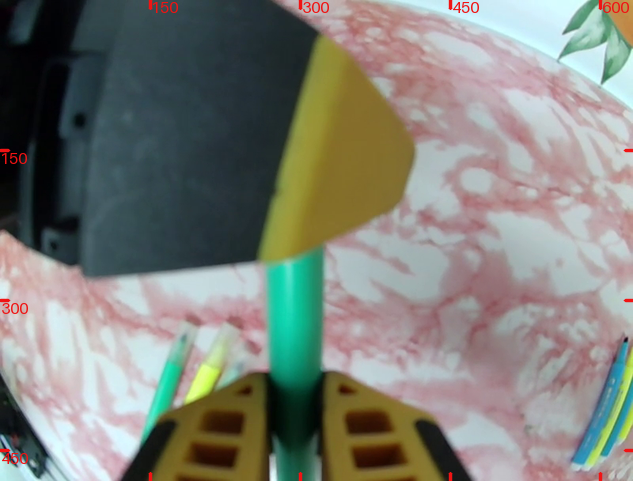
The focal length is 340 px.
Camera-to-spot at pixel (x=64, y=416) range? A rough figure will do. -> 0.24 m
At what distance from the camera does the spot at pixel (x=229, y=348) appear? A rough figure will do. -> 0.23 m
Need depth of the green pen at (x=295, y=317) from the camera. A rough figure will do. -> 0.08 m
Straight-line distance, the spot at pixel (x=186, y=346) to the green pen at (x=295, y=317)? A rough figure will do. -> 0.20 m
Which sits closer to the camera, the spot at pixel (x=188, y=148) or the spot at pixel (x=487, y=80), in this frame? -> the spot at pixel (x=188, y=148)
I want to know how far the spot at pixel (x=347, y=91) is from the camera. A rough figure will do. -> 0.04 m
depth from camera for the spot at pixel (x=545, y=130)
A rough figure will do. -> 0.24 m
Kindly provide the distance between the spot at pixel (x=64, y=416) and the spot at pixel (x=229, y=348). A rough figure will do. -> 0.23 m
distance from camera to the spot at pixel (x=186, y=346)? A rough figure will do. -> 0.24 m
